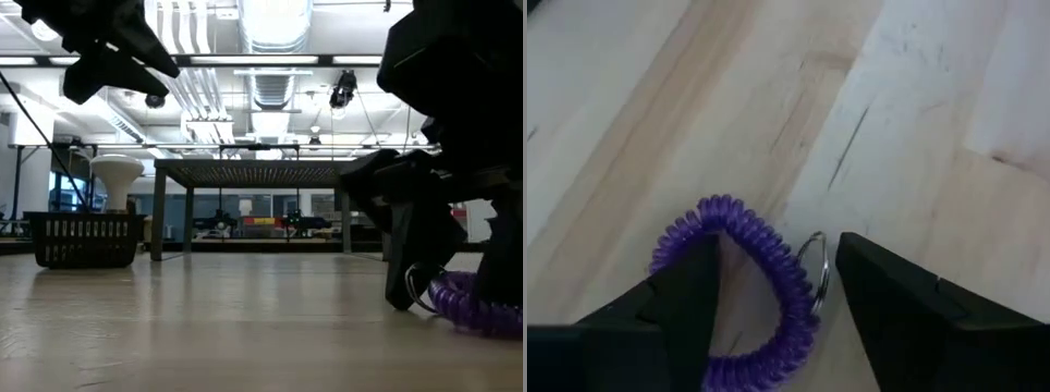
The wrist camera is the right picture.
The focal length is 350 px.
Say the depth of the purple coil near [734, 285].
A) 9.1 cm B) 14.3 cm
A) 9.1 cm
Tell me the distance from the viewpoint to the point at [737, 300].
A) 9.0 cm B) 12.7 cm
A) 9.0 cm
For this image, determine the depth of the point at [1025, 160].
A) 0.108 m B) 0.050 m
A) 0.108 m
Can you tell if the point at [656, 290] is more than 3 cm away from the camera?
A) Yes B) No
A) Yes
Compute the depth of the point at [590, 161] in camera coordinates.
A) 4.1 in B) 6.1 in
A) 4.1 in
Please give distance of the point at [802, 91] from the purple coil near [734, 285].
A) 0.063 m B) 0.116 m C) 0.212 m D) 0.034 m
A) 0.063 m
